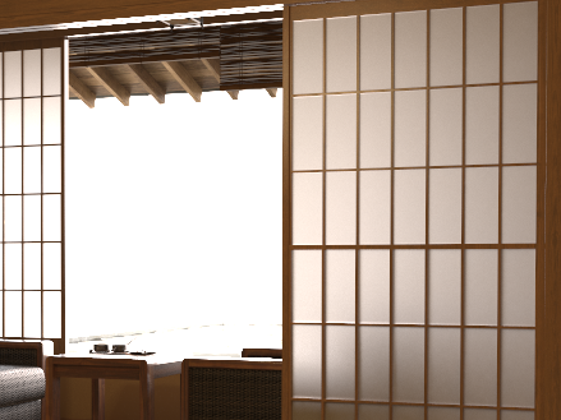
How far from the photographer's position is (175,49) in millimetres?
6503

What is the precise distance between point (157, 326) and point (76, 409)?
4.36 m

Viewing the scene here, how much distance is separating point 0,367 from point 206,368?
1.41 metres

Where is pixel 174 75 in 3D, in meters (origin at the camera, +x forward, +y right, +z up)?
(7.88, -0.73, 0.92)

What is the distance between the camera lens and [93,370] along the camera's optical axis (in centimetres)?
527

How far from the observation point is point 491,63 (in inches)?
301

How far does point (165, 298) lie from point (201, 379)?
27.0ft

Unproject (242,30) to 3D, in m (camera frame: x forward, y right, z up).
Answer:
(6.38, -0.22, 0.99)

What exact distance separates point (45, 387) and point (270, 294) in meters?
7.36

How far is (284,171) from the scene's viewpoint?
4432 mm

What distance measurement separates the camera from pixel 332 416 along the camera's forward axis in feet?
22.3

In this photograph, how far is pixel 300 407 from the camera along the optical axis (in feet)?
22.4

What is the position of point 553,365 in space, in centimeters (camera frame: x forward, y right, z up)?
(405, 97, -56)

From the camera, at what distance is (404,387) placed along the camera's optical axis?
7231mm

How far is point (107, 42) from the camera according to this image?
6644 mm

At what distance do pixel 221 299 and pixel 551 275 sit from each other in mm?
8914

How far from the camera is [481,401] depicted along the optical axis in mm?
7205
